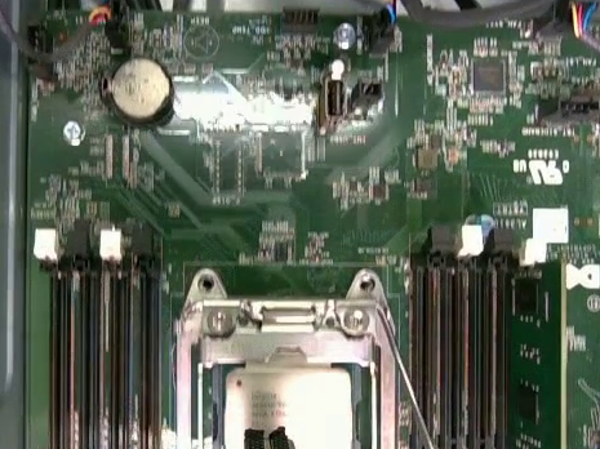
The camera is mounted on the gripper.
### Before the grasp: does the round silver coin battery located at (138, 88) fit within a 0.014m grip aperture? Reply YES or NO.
NO

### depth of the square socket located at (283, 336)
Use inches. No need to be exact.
It's roughly 7in from the lens.

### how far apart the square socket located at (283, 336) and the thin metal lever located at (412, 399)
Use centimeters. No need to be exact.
That's roughly 5cm.

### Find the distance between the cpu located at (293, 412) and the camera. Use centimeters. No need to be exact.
Around 17cm.

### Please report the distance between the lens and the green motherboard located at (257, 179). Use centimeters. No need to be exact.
It's about 18cm away.

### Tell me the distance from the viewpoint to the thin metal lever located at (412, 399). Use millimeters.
Around 180mm.

